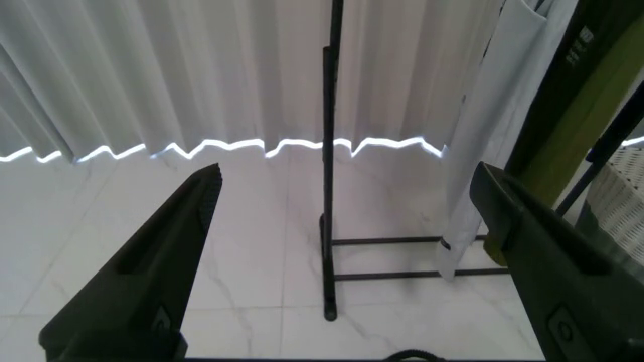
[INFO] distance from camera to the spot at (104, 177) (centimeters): 146
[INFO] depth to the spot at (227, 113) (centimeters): 151
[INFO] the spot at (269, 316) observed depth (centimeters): 101
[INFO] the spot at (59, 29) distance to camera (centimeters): 117
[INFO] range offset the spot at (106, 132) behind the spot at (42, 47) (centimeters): 27
